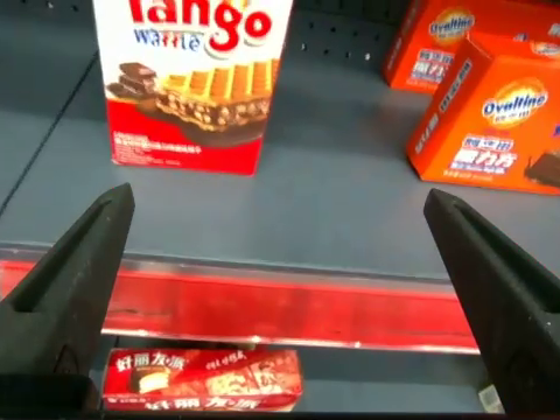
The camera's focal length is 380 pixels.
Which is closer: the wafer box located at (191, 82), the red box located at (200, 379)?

wafer box

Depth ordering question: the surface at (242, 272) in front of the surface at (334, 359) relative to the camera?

yes

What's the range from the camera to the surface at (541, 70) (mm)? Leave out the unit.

254

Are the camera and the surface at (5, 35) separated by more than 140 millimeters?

yes

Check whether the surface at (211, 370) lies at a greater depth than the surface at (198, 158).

yes

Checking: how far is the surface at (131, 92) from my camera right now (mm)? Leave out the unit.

224

